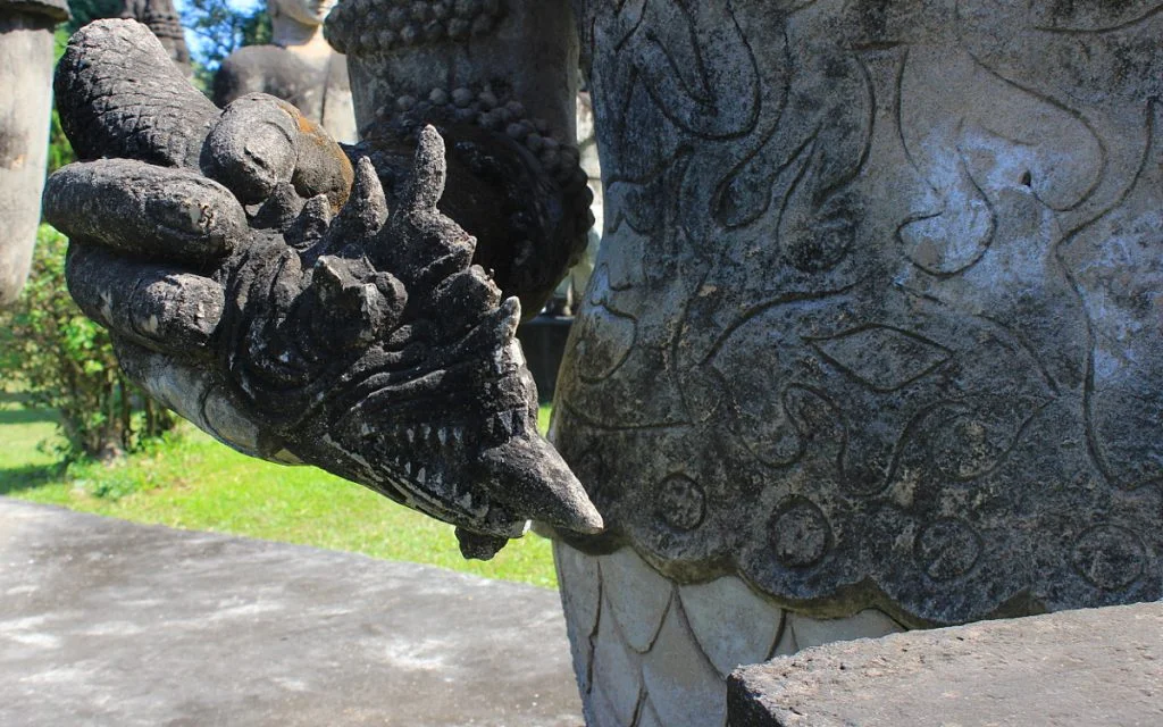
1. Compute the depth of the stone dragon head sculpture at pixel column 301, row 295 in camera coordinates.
4.9 ft
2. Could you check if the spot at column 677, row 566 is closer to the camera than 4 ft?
No
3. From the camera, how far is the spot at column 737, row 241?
5.2 ft
